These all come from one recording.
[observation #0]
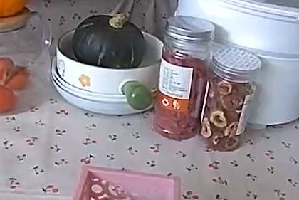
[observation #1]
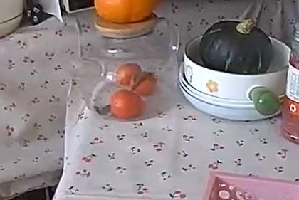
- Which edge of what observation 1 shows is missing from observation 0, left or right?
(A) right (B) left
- (B) left
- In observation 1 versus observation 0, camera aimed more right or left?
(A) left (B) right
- (A) left
